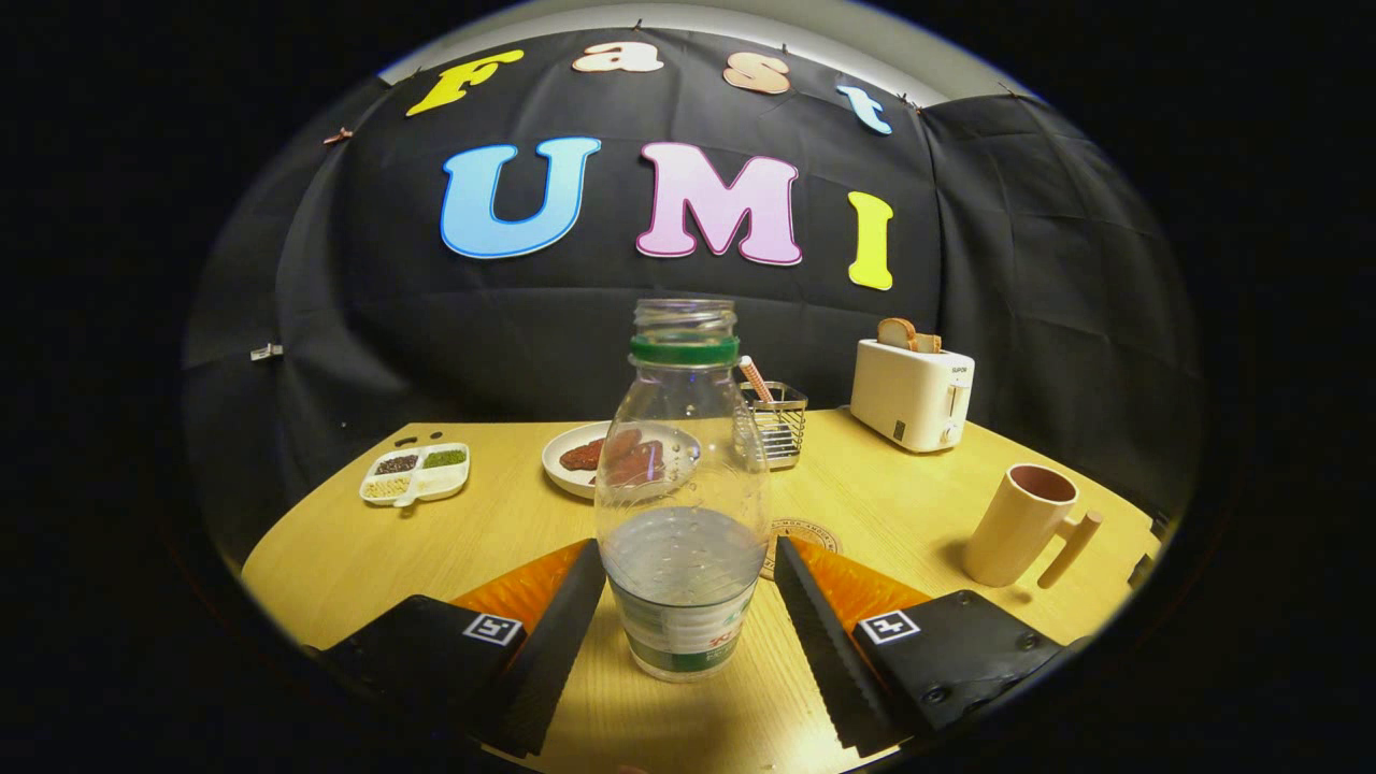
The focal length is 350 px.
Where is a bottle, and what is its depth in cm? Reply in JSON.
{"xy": [681, 498], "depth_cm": 9.5}
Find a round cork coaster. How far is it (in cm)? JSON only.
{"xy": [786, 528], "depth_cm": 29.5}
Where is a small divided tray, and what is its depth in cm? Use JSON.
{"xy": [403, 482], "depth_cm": 29.3}
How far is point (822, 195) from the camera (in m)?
0.645
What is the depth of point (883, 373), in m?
0.503
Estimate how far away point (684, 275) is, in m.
0.599
